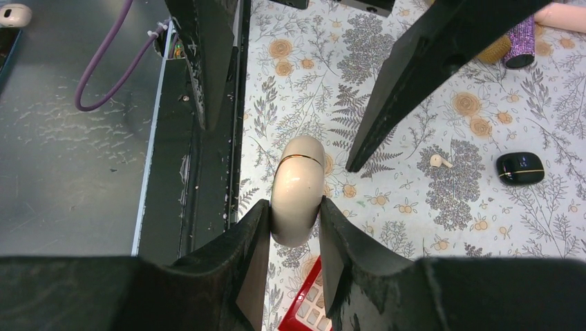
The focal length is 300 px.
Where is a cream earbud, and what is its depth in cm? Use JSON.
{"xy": [300, 179], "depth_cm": 12.8}
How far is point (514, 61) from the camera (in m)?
0.435
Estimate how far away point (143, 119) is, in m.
0.472
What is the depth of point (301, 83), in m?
0.474
